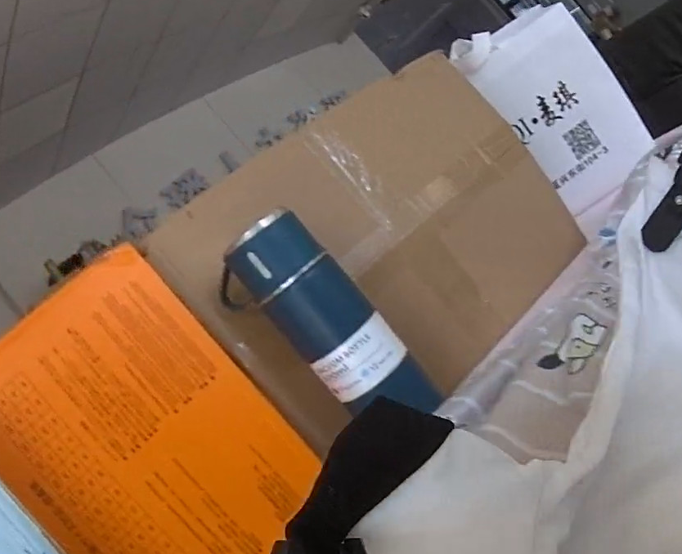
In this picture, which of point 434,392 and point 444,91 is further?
point 444,91

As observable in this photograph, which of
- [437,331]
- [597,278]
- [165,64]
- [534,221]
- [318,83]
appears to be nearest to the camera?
[597,278]

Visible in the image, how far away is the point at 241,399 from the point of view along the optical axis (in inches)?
18.02

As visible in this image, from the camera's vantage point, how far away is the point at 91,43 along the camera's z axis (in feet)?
9.92

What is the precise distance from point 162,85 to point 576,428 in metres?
4.44

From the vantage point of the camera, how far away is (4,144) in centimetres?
316.5

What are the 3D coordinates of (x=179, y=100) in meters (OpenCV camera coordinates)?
(-1.281, -1.478, 4.742)

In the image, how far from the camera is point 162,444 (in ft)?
1.39

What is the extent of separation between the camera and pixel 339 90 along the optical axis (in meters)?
5.85

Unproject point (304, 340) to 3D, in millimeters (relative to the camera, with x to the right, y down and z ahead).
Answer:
(-26, 45, 437)

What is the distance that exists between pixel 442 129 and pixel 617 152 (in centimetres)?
30.4

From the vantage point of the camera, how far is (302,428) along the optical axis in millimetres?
475

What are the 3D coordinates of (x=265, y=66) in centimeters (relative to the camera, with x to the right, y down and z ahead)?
(-67.5, -198.3, 543.7)

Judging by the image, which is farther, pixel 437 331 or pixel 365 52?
pixel 365 52

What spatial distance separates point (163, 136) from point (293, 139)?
14.548ft

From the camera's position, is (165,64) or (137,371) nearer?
(137,371)

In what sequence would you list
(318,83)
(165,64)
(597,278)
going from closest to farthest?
(597,278)
(165,64)
(318,83)

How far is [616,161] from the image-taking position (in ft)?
2.52

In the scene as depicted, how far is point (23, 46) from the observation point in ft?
8.33

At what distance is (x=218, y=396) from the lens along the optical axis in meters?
0.45

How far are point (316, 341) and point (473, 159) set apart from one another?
0.984 ft

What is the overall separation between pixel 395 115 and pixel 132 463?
412 mm

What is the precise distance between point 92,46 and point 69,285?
3.18 meters
